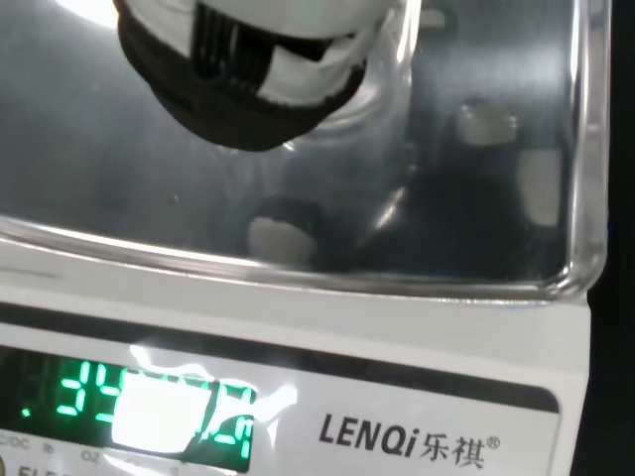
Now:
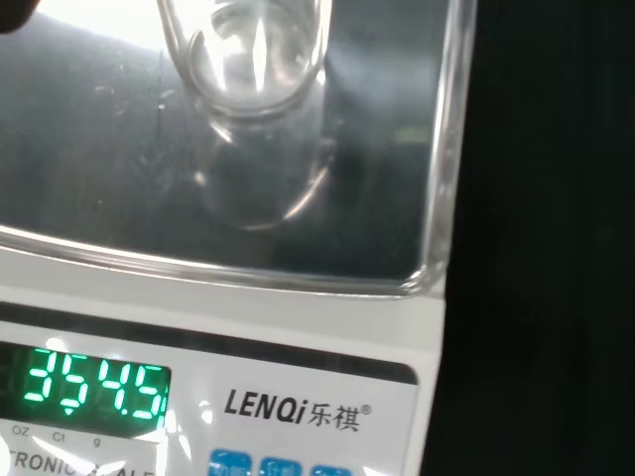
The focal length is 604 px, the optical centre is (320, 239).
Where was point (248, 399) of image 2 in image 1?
[347, 426]
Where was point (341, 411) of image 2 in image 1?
[462, 443]
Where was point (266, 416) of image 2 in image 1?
[369, 447]
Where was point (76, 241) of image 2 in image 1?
[149, 242]
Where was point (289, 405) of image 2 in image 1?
[396, 434]
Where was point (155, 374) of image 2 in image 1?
[238, 393]
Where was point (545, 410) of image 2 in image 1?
out of view
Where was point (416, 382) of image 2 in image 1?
[557, 410]
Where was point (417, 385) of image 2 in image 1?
[558, 413]
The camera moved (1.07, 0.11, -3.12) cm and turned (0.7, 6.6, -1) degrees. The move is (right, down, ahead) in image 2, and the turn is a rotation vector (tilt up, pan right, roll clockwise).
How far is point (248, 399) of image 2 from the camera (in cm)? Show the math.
In image 1: (347, 426)
Lens distortion: small
Corrected for the turn = (347, 426) rotated by (-0.7, -6.6, 1) degrees = (274, 434)
Parallax in y = 434 - 399 = 35 px
Pixels from centre = 434 - 239 = 195 px
Depth = (focal length × move down - pixels from centre × move ahead) / parallax = (604 × 0.11 - 195 × (-3.12)) / 35 = (66.44 - (-608.4)) / 35 = 674.84 / 35 = 19.3 cm
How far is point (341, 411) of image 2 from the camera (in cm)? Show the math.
In image 1: (462, 443)
Lens distortion: small
Corrected for the turn = (462, 443) rotated by (-0.7, -6.6, 1) degrees = (387, 449)
Parallax in x = 387 - 341 = 46 px
Pixels from centre = 387 - 320 = 67 px
Depth = (focal length × move right - pixels from centre × move ahead) / parallax = (604 × 1.07 - 67 × (-3.12)) / 46 = (646.28 - (-209.04)) / 46 = 855.32 / 46 = 18.6 cm
